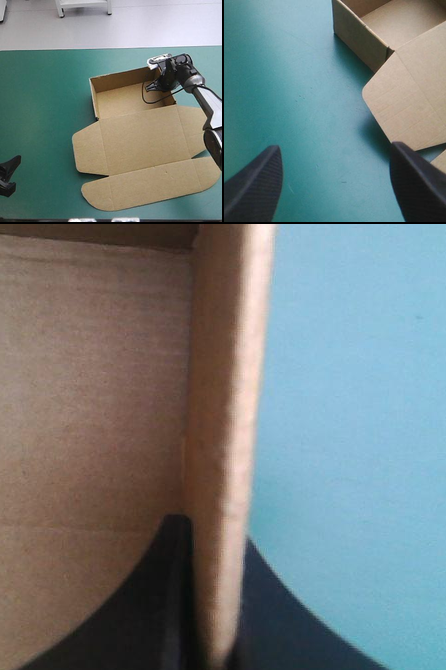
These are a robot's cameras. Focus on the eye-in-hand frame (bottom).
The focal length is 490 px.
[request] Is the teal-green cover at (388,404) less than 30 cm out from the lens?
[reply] yes
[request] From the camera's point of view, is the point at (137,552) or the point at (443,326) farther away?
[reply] point at (443,326)
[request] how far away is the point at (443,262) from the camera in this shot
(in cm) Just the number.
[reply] 19.1
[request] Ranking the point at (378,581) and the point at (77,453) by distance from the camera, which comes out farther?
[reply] point at (378,581)
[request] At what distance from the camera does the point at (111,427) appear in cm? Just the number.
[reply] 14.0
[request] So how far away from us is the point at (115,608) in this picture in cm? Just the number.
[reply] 7.9
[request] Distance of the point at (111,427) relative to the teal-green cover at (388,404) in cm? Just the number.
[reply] 10.7
